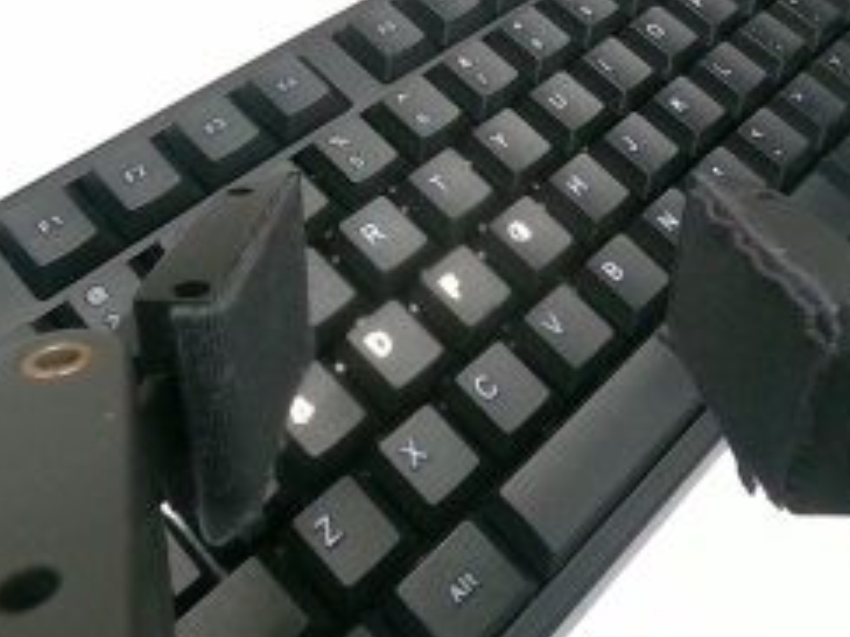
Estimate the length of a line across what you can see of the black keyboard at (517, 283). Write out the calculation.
True size ≈ 12.8 cm
Edges: (364, 6), (649, 520)
Size in pixels = √((649 − 364)² + (520 − 6)²) = 588 px
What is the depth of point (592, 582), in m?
0.132
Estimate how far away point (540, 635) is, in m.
0.126
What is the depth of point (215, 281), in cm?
8.1
